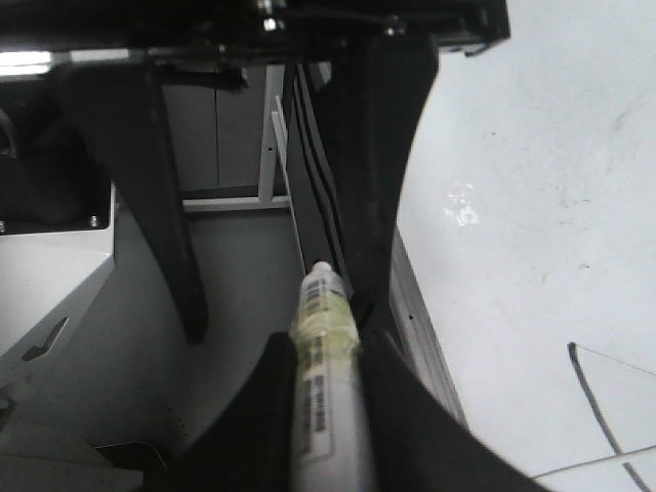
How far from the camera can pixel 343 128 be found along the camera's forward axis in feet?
0.504

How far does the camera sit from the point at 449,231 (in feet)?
1.065

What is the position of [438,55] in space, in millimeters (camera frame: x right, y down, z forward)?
(28, -47, 133)

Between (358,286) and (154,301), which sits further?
(154,301)

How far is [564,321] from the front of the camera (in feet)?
0.876

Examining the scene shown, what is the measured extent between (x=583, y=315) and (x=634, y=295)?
2.5 cm

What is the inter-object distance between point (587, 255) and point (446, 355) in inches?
3.72

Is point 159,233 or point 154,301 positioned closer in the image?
point 159,233

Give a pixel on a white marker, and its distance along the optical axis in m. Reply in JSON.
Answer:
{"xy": [325, 410], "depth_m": 0.083}

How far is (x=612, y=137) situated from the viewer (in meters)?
0.291

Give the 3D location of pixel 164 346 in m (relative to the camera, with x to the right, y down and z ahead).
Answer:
(-0.382, 0.254, 1.150)

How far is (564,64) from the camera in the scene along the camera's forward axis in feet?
1.070

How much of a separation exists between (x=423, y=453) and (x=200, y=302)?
80 millimetres

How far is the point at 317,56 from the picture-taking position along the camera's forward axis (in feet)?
0.457

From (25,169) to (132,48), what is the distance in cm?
30.0

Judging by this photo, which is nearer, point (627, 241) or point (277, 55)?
point (277, 55)

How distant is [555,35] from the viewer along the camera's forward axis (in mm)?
339

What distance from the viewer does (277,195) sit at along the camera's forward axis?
1.255 metres
